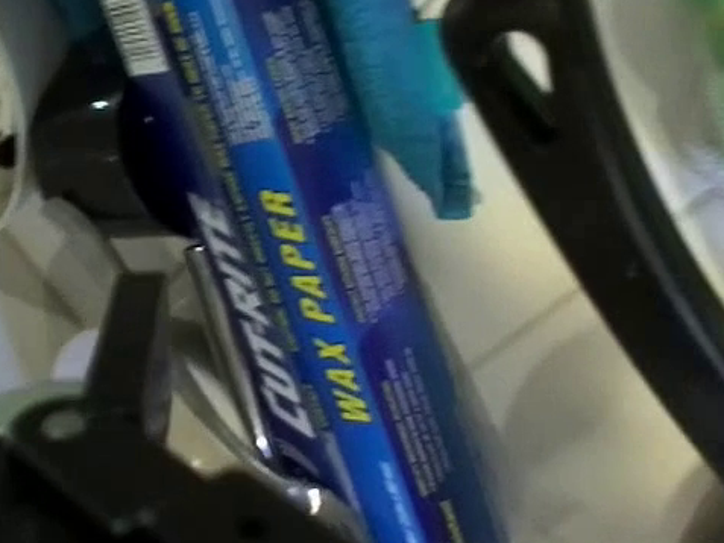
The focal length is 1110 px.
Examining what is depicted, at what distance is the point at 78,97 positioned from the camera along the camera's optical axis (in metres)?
0.410

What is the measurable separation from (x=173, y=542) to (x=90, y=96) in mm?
338

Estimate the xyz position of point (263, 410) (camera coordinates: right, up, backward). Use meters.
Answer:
(-0.038, -0.052, -0.429)

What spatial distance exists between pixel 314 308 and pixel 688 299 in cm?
15.9

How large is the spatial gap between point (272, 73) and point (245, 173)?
0.118 feet

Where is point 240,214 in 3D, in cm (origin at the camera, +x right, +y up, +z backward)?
(-4.3, 2.0, -38.6)

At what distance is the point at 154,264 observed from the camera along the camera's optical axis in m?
0.442

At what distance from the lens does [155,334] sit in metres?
0.139

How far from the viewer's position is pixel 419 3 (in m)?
0.386

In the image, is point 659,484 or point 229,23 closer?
point 229,23

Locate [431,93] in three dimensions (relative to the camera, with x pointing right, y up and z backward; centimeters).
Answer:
(2.4, 6.3, -38.8)

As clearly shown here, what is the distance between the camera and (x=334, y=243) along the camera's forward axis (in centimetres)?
38.9

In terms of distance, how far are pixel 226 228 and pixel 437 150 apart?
79 mm

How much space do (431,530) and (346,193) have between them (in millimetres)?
132

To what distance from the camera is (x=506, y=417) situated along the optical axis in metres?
0.448

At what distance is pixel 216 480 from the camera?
10.1 cm

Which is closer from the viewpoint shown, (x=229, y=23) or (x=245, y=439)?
(x=229, y=23)

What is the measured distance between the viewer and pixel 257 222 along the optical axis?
1.261 ft

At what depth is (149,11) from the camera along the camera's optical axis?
357 millimetres

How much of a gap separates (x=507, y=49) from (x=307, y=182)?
13.1 centimetres
